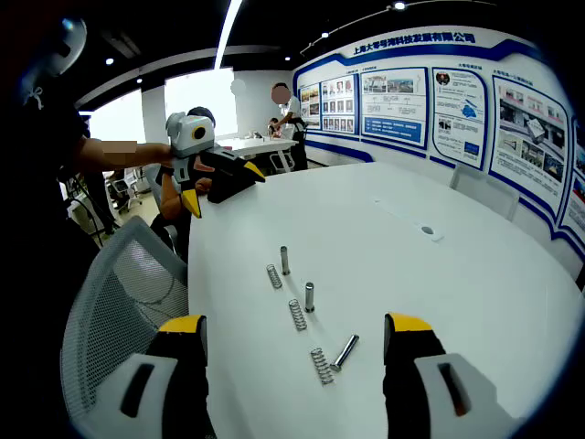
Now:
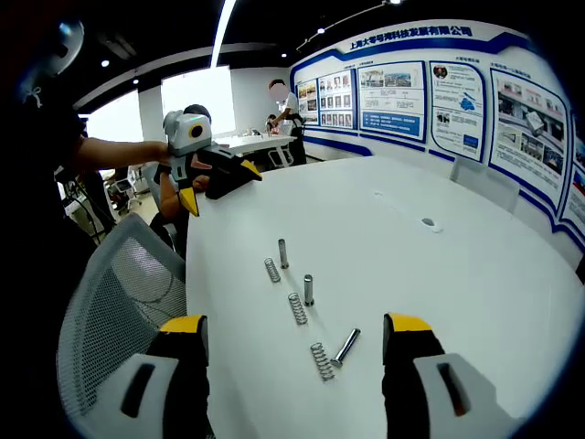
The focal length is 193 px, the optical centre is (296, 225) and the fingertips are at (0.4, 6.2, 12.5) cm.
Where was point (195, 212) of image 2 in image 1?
[197, 214]
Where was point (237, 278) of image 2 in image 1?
[238, 282]
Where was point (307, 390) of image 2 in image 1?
[307, 394]
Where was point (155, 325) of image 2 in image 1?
[156, 326]
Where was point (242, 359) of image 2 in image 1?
[243, 363]
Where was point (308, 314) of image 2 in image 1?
[308, 320]
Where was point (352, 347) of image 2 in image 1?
[351, 353]
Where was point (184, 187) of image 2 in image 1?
[186, 188]
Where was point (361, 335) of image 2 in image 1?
[359, 341]
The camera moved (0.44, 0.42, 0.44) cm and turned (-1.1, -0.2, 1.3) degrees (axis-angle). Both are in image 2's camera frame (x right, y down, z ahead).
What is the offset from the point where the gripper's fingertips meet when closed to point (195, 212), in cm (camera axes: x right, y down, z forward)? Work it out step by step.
Same point in image 1: (197, 214)
Lens distortion: small
Corrected for the turn = (197, 214) rotated by (1.1, 0.2, -1.3) degrees = (197, 213)
Disparity in x = 197 - 195 = 2 px, too small to triangulate
Depth by eye: about 24.6 cm
Right of the camera: about -14.3 cm
Down from the camera: about -1.9 cm
Offset = (right, down, depth) - fingertips = (-14.3, -1.9, 24.6) - (0.4, 6.2, 12.5) = (-14.7, -8.1, 12.1) cm
Between the fingers? no
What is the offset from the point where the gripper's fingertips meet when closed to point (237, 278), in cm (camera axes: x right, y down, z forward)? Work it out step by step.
Same point in image 1: (238, 282)
Lens distortion: small
Corrected for the turn = (238, 282) rotated by (1.1, 0.2, -1.3) degrees = (240, 279)
Disparity in x = 240 - 237 = 3 px, too small to triangulate
Depth by eye: about 32.8 cm
Right of the camera: about -10.6 cm
Down from the camera: about 9.5 cm
Offset = (right, down, depth) - fingertips = (-10.6, 9.5, 32.8) - (0.4, 6.2, 12.5) = (-11.0, 3.3, 20.3) cm
Between the fingers? no
